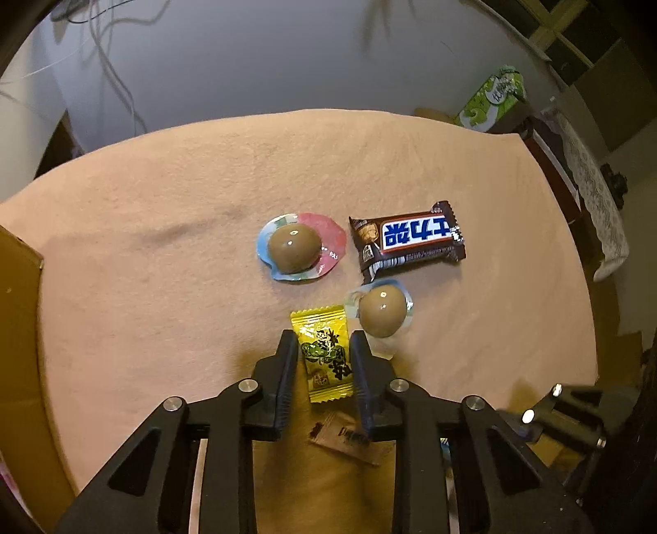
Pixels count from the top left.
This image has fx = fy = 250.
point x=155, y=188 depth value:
4.9 inches.
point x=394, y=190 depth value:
6.5 inches.
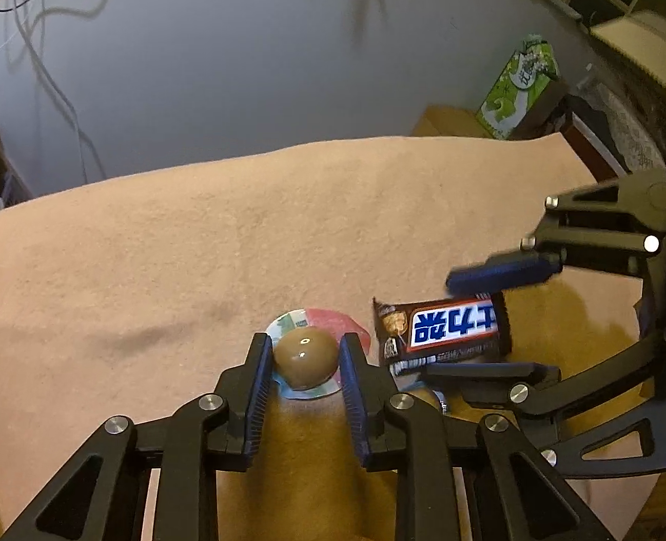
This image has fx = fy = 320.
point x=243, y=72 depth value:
18.3 inches.
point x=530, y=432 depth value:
3.1 inches.
